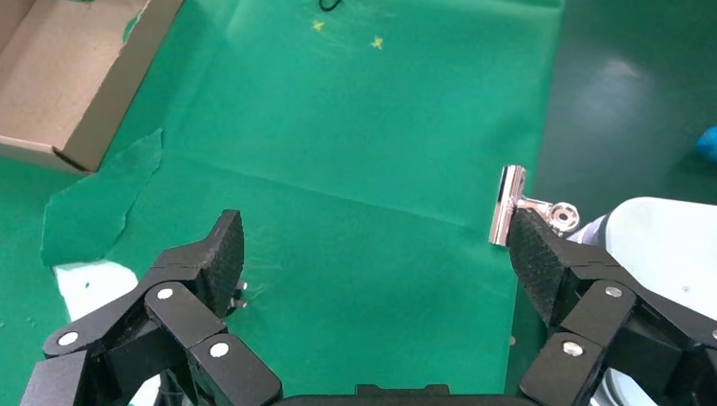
distance from camera to the spot at (476, 187): 37.9 cm
the spot at (607, 200) depth value: 37.6 cm
the spot at (11, 33) depth from viewpoint: 44.8 cm
distance between the spot at (476, 187) and the spot at (40, 212): 40.0 cm
